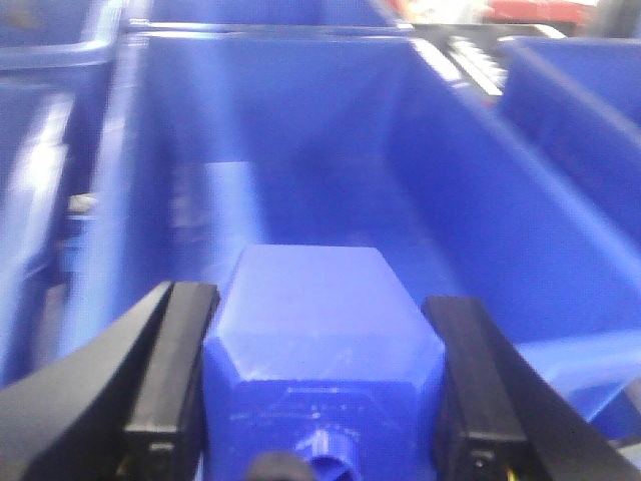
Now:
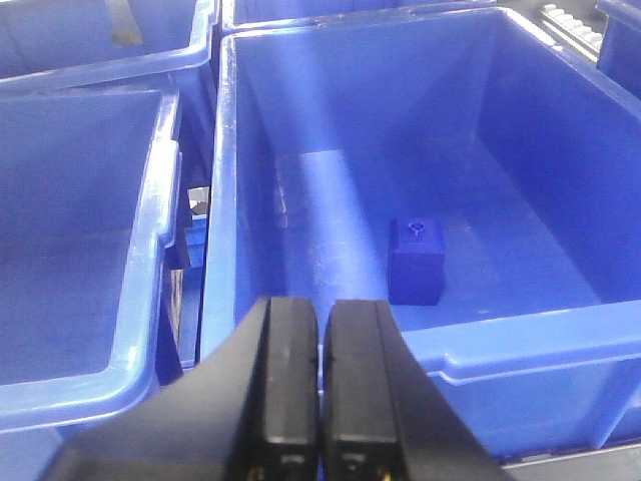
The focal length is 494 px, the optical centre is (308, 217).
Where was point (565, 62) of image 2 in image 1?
[462, 103]
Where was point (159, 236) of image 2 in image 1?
[30, 254]
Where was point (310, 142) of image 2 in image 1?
[219, 152]
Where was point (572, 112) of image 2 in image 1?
[467, 148]
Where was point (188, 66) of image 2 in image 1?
[89, 63]
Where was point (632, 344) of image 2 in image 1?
hidden
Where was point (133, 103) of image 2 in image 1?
[19, 96]
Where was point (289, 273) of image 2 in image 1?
hidden
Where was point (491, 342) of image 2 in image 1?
hidden
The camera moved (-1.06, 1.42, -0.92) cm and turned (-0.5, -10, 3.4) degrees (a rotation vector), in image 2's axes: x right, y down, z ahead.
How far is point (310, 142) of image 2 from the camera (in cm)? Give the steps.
In image 1: (219, 152)
Lens distortion: small
Without the rotation = (219, 152) rotated by (0.5, 10, -3.4) degrees = (302, 151)
Parallax in y = 151 - 142 = 9 px, too small to triangulate
Depth ≈ 67.5 cm
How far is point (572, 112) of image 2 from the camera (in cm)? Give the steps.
In image 1: (467, 148)
Lens distortion: small
Without the rotation = (467, 148) rotated by (0.5, 10, -3.4) degrees = (564, 125)
Parallax in y = 125 - 112 = 13 px
Pixels from centre = 125 - 217 = -92 px
Depth = (focal length × move down - pixels from centre × move ahead) / parallax = (494 × 1.42 - (-92) × (-0.92)) / 13 = (701.48 - 84.64) / 13 = 616.84 / 13 = 47.4 cm
